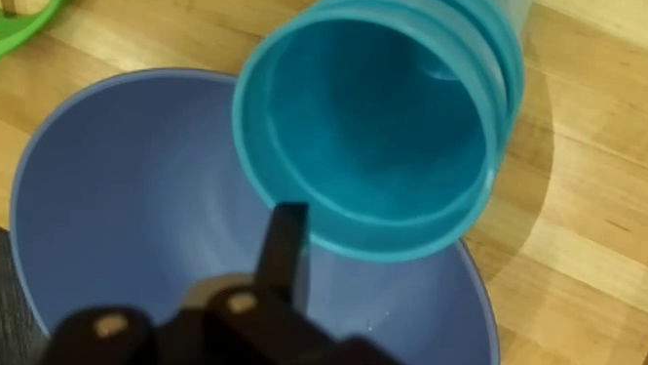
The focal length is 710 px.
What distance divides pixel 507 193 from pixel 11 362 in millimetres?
2464

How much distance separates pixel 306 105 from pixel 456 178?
55 millimetres

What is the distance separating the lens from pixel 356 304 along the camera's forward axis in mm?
431

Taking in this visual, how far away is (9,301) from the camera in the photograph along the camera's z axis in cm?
233.7

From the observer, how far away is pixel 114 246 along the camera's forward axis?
0.42 m

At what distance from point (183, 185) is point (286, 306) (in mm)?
320

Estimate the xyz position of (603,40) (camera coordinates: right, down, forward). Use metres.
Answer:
(0.131, -0.066, 0.323)

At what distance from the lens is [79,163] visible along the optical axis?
37.1 cm

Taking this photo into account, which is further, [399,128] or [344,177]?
[399,128]

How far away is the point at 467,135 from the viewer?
0.816ft

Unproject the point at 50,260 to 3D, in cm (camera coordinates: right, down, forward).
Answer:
(-14.4, 4.1, 39.3)

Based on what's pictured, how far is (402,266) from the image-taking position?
408 mm

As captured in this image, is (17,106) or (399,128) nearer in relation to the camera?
(399,128)

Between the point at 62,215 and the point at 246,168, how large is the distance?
8.14 inches

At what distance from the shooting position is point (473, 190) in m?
0.20

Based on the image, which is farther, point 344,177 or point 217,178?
point 217,178

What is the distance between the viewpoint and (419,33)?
17.9 centimetres
